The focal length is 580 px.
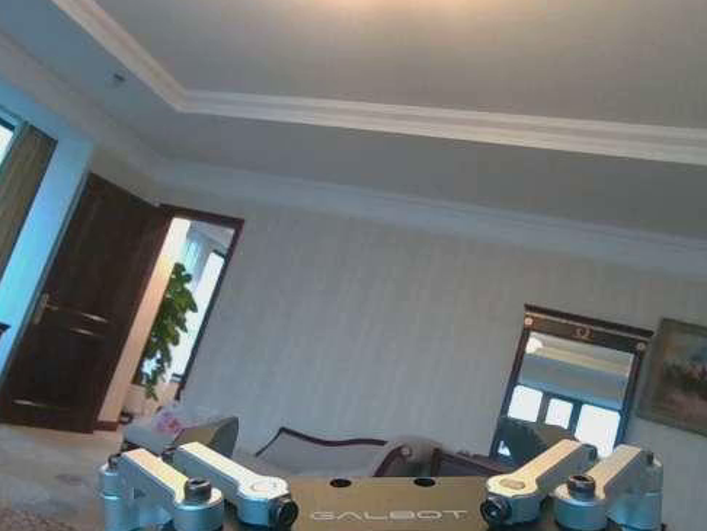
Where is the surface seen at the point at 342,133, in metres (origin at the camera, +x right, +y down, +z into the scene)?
(-0.068, -0.798, 3.518)

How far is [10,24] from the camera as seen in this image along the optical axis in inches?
136.08

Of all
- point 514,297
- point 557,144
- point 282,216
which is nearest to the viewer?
point 557,144

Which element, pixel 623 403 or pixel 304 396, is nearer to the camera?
pixel 623 403

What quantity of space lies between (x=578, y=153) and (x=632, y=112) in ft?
1.034

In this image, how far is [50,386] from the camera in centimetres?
431.1

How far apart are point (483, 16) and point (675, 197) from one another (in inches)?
57.63

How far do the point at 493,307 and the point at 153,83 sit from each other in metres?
2.630

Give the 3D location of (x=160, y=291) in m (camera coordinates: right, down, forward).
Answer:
(-1.737, 0.238, 5.112)

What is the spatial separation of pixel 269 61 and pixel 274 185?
1512 millimetres

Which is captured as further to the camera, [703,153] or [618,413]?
[618,413]

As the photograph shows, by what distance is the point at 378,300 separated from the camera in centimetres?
403.9

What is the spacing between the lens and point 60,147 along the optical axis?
4499 mm

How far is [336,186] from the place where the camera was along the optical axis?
4.445 m

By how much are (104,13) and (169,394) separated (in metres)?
2.928

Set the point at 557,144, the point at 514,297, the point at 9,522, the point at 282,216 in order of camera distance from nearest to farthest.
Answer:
the point at 9,522 < the point at 557,144 < the point at 514,297 < the point at 282,216

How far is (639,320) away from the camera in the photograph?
3426mm

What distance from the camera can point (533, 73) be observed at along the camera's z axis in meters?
2.642

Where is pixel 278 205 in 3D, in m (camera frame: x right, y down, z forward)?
(-0.598, -0.470, 4.586)

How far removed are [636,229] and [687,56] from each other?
147.0 cm

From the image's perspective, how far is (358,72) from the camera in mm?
3061

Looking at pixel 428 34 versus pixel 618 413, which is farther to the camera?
pixel 618 413

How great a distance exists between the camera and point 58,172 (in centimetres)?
441.9
